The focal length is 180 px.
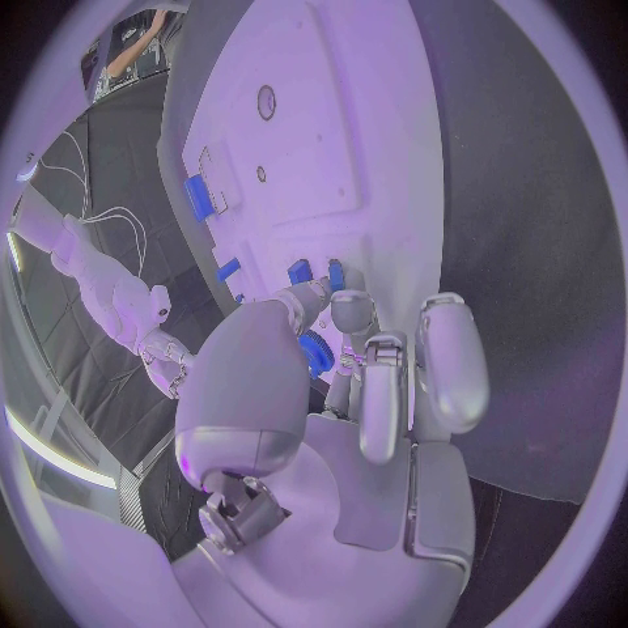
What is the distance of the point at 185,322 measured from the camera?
1001 millimetres

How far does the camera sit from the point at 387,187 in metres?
0.09

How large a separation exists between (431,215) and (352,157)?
52mm

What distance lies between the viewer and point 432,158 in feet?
0.22

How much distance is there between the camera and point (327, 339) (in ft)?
0.75

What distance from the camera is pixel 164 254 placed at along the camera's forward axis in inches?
32.15

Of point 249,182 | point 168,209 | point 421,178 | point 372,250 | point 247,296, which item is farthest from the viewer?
point 168,209

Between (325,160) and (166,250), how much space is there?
1189 millimetres

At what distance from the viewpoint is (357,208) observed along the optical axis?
0.11 meters

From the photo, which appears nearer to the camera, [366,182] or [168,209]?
[366,182]

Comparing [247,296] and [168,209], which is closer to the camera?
[247,296]

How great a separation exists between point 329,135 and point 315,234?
6.5cm

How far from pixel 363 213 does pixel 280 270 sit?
0.402 feet

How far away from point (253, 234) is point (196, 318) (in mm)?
1149

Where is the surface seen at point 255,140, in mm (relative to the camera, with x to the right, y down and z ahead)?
(-53, -122, 122)

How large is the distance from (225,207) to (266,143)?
92 mm

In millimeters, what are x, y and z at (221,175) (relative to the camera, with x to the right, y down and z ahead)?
(-109, -127, 163)

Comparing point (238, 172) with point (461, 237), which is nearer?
point (461, 237)

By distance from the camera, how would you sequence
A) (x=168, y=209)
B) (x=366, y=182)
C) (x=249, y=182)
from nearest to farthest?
(x=366, y=182)
(x=249, y=182)
(x=168, y=209)

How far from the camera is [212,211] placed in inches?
9.59

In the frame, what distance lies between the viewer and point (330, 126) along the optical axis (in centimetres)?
8.3

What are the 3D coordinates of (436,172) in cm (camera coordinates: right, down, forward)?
(6.1, -5.9, 6.9)

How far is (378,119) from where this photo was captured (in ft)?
0.23
